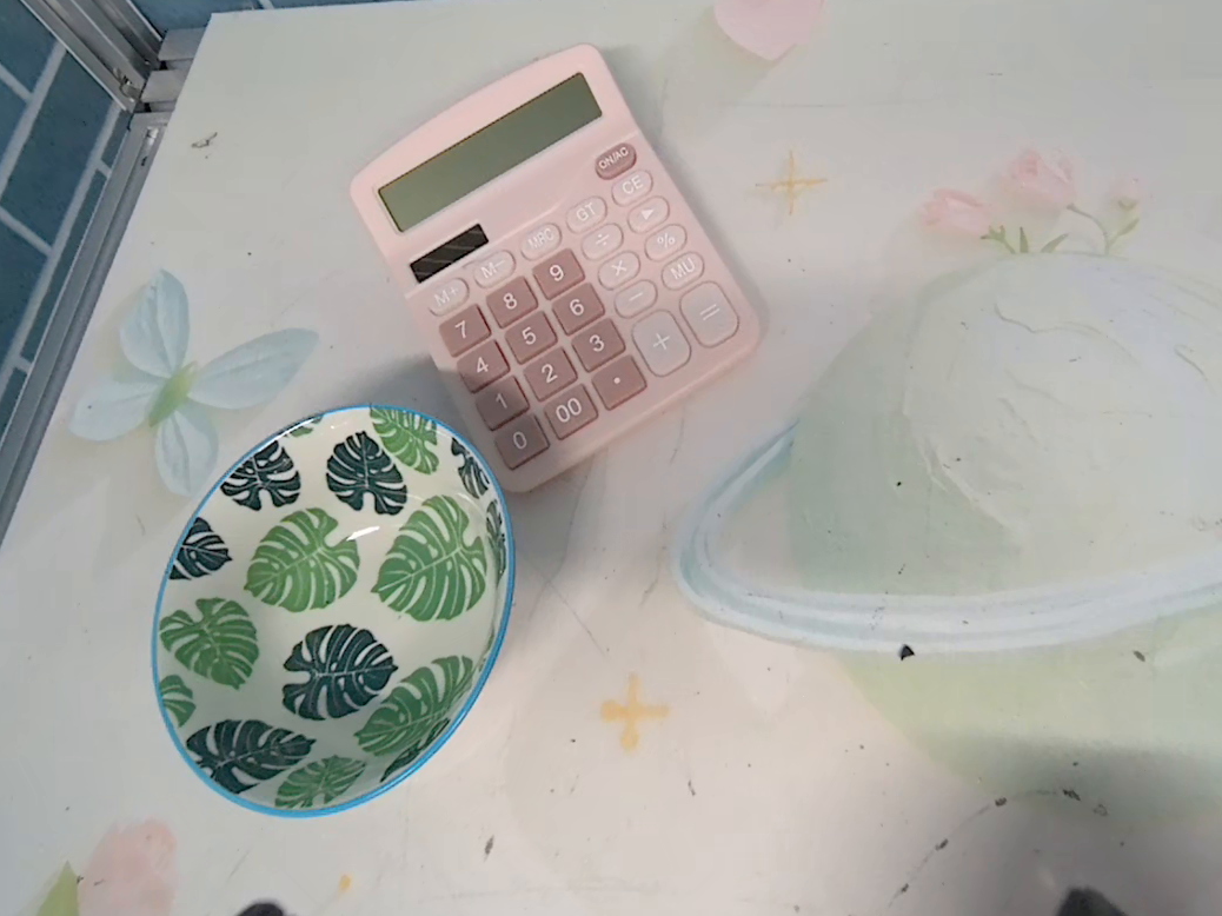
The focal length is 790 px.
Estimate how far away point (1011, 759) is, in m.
0.25
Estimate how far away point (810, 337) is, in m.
0.31
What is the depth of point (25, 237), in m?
0.43
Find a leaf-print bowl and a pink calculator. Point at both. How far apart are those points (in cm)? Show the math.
Leaf-print bowl: at (338, 589), depth: about 29.7 cm
Pink calculator: at (573, 294), depth: about 31.3 cm
Gap in the image plane: about 13.6 cm
Depth gap = 31.3 - 29.7 = 1.6 cm
Distance = sqrt(gap in the image plane^2 + depth gap^2) = sqrt(13.6^2 + 1.6^2) = 13.7 cm
